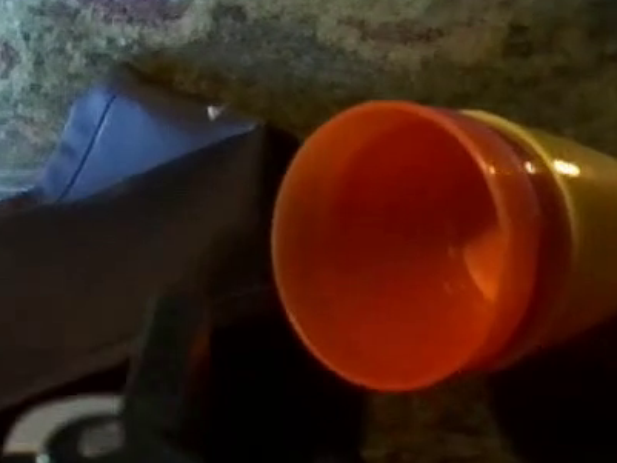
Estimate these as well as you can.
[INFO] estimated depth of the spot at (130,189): 16.5 inches.
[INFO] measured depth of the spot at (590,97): 15.5 inches.
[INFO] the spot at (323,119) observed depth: 18.5 inches.
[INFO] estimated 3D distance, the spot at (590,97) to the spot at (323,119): 4.7 inches.
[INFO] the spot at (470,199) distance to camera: 14.0 inches.
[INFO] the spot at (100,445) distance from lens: 4.5 inches.
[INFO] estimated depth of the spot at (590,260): 12.5 inches.
